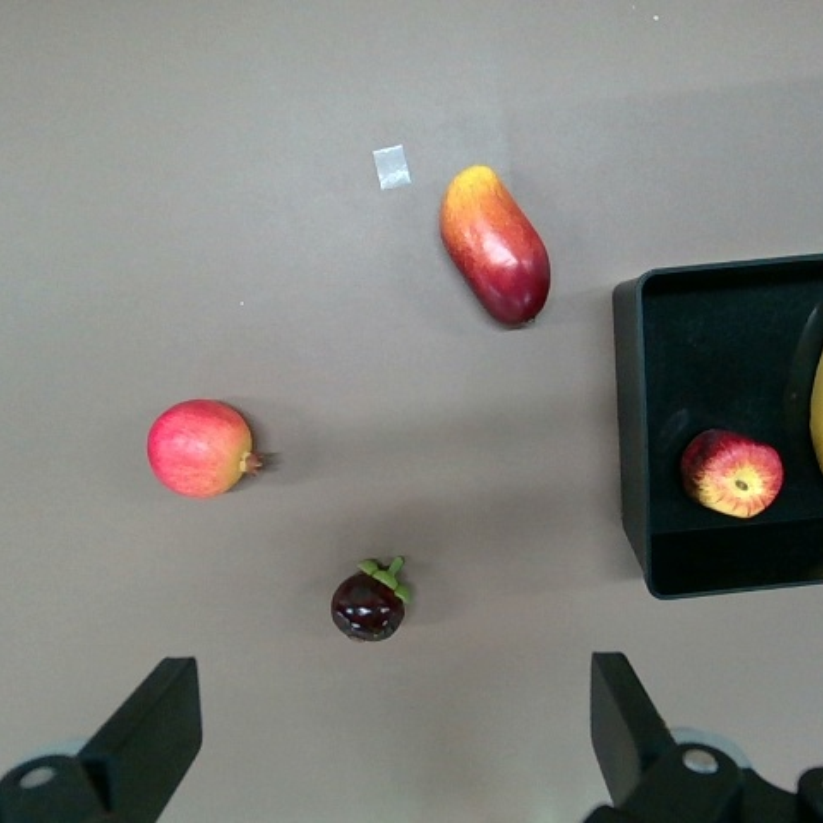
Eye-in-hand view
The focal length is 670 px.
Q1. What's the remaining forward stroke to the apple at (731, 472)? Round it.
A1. 0.34 m from the fingertips.

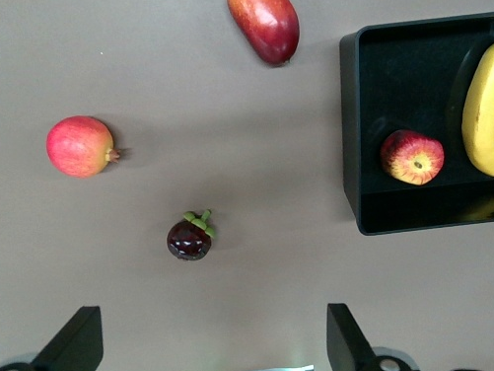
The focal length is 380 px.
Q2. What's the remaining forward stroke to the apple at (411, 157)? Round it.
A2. 0.31 m from the fingertips.

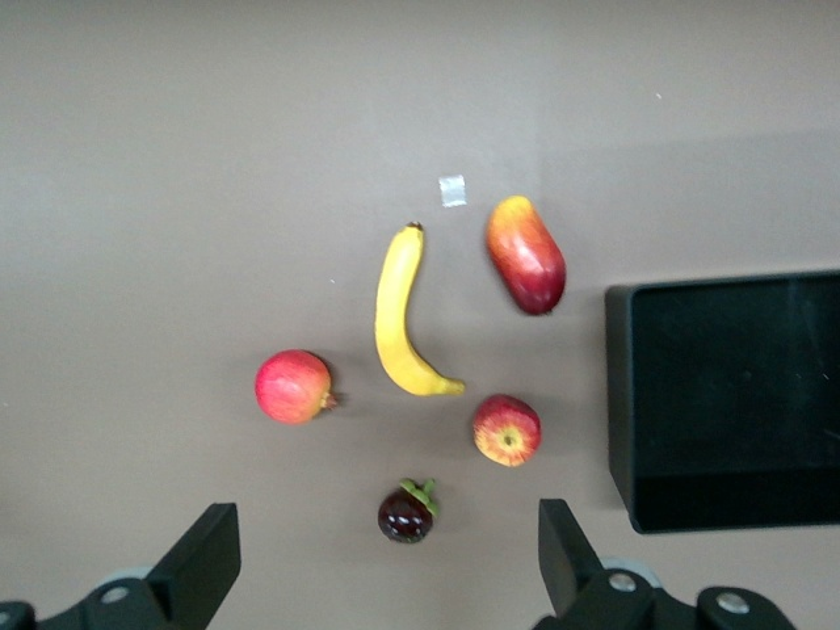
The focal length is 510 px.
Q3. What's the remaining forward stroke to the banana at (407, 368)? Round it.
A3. 0.37 m from the fingertips.

